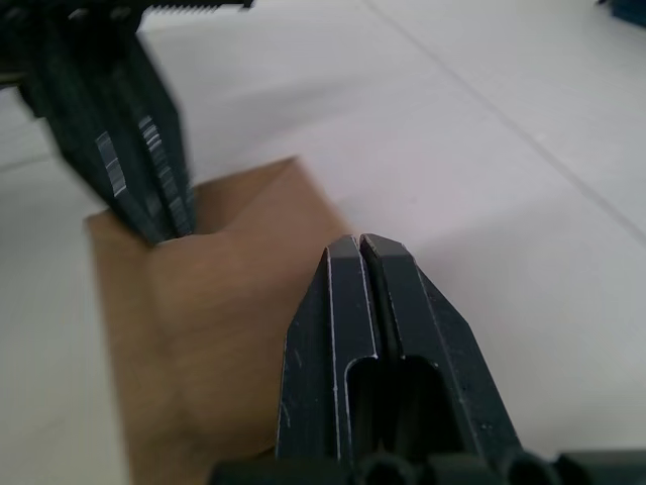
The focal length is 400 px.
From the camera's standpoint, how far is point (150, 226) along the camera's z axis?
98mm

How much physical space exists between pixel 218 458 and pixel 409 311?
0.046 meters

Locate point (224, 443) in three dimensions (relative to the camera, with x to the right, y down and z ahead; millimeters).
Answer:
(-19, 40, 76)

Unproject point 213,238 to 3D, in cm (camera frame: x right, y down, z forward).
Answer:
(-3.1, 0.0, 11.1)

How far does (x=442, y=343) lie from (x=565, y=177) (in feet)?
0.658

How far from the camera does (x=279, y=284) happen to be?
0.337ft

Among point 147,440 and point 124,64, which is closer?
point 147,440

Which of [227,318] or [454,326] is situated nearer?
[454,326]

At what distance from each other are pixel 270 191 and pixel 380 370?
79 millimetres

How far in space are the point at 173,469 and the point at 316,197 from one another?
0.267 feet

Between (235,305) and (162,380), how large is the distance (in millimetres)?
23

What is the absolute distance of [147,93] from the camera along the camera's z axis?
0.111m

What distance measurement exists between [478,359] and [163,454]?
0.201 ft

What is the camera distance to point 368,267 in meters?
0.086

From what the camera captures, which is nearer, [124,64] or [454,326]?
[454,326]

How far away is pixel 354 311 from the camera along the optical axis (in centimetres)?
6.6

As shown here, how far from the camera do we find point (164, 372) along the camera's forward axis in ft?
0.285

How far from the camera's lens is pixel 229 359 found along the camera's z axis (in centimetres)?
8.8

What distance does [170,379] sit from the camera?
0.280ft

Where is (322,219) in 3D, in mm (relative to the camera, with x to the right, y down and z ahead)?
(0, -6, 119)

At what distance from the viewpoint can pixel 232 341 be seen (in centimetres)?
9.1
